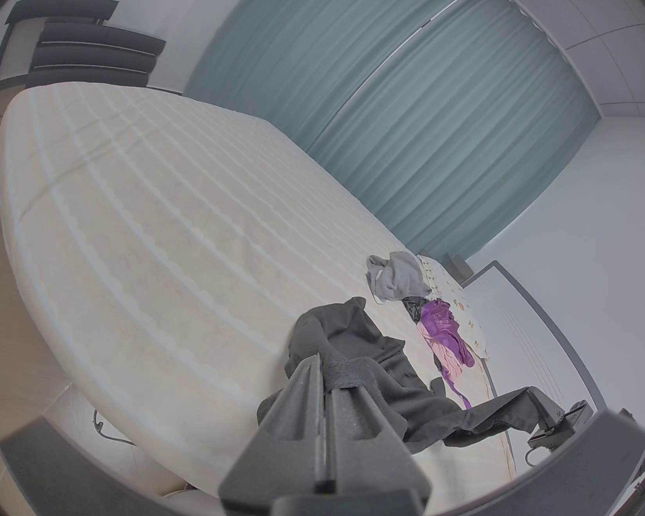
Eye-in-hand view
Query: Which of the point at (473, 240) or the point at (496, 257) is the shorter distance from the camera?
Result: the point at (496, 257)
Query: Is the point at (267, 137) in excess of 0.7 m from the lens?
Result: yes
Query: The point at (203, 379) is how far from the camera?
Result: 0.18 m
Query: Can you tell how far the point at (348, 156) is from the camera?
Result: 1.51 m
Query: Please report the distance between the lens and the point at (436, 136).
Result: 1.27 m
